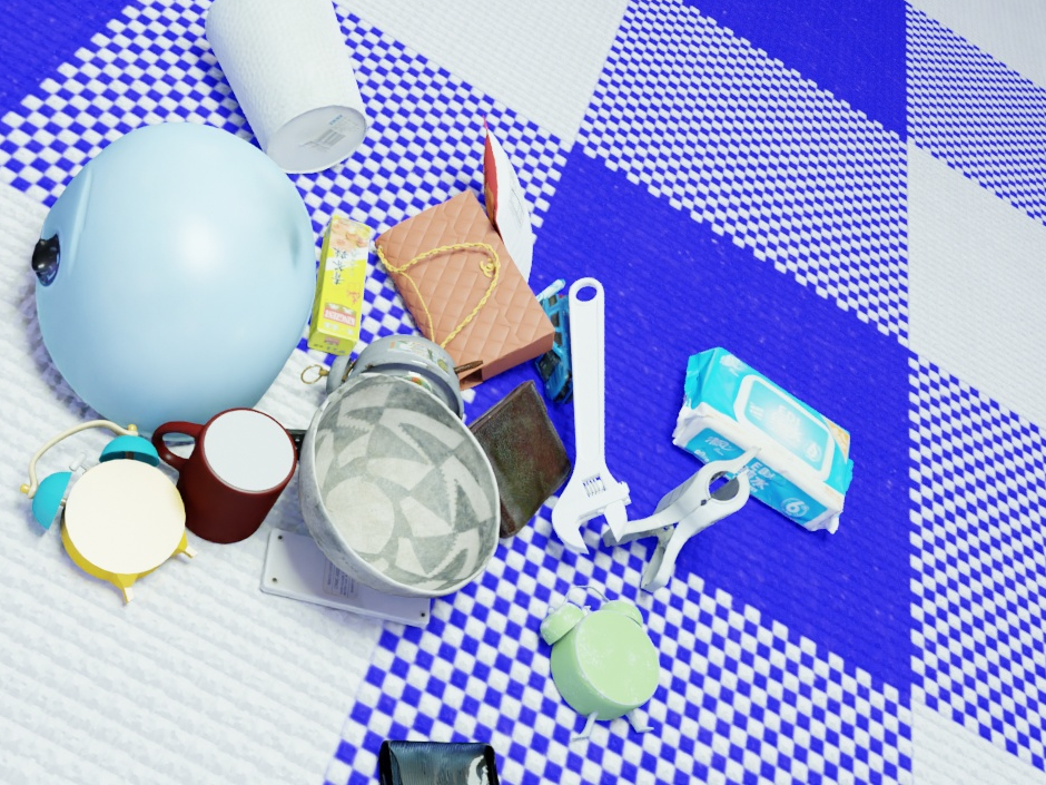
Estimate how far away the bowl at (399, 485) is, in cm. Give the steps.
Edges: (389, 373), (389, 593)
Actual span ≈ 17.1 cm
Apparent span = 593 − 373 = 220 px
Focal length ≈ 1020 px
Depth = focal length × actual span / apparent span = 1020 × 17.1 / 220 = 79.3 cm
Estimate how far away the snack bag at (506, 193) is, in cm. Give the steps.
Edges: (485, 126), (532, 260)
Actual span ≈ 14.6 cm
Apparent span = √((532 − 485)² + (260 − 126)²) = 142 px
Depth = focal length × actual span / apparent span = 1020 × 14.6 / 142 = 104.9 cm
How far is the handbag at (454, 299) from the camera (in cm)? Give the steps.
Edges: (421, 211), (510, 369)
Actual span ≈ 17.2 cm
Apparent span = √((510 − 421)² + (369 − 211)²) = 181 px
Depth = focal length × actual span / apparent span = 1020 × 17.2 / 181 = 96.9 cm
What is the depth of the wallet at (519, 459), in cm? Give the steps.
Edges: (530, 381), (501, 537)
Actual span ≈ 14.0 cm
Apparent span = √((530 − 501)² + (537 − 381)²) = 159 px
Depth = focal length × actual span / apparent span = 1020 × 14.0 / 159 = 89.8 cm
